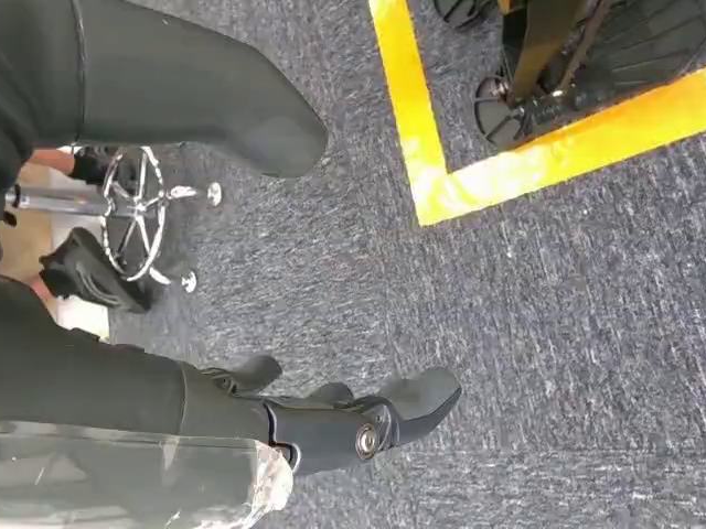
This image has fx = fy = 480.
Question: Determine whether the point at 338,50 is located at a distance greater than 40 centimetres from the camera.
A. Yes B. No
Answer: A. Yes

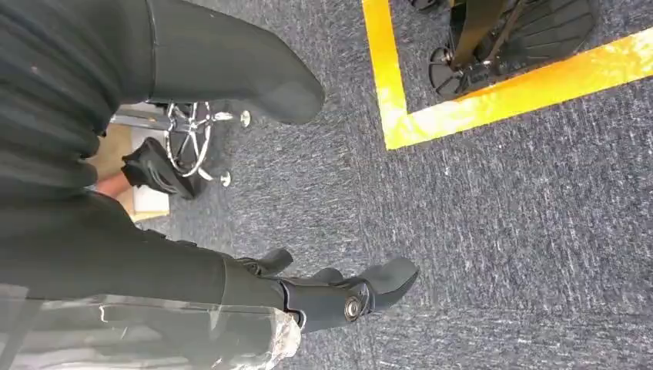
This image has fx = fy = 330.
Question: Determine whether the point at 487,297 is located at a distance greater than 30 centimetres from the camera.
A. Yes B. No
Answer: A. Yes

